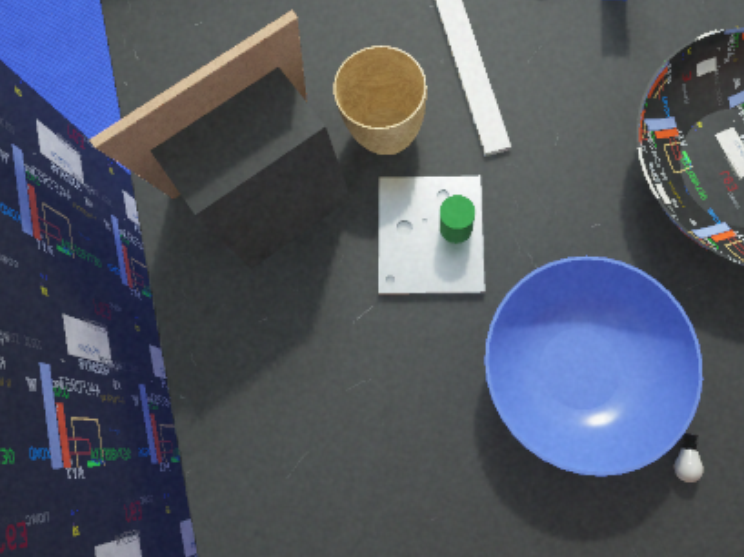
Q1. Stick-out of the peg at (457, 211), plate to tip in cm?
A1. 4.9 cm.

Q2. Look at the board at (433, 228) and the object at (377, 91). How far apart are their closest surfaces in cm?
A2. 2.3 cm.

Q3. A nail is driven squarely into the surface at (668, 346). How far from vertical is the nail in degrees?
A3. 56 degrees.

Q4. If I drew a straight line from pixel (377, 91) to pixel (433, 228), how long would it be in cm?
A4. 15.3 cm.

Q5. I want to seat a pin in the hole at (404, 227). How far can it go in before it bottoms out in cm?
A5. 0.6 cm.

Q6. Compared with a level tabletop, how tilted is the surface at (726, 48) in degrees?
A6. 54 degrees.

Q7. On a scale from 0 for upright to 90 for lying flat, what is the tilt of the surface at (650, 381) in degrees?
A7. 51 degrees.

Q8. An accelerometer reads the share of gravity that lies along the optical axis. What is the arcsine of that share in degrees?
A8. 76 degrees.

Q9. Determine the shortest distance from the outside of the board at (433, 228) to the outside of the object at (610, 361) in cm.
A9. 3.9 cm.

